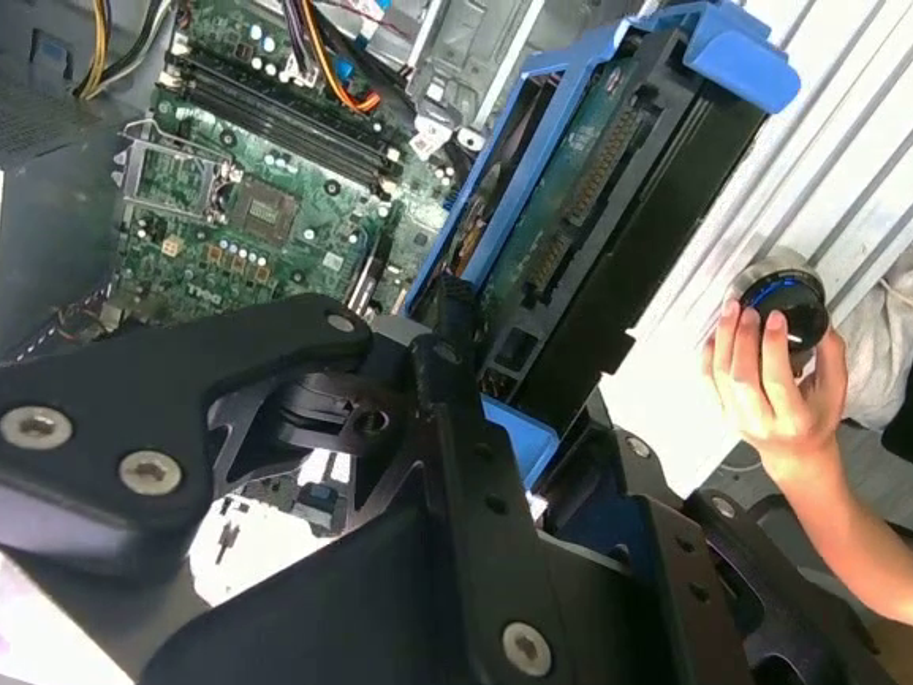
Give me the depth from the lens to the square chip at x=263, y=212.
446 mm from the camera.
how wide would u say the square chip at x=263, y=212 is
roughly 42 mm
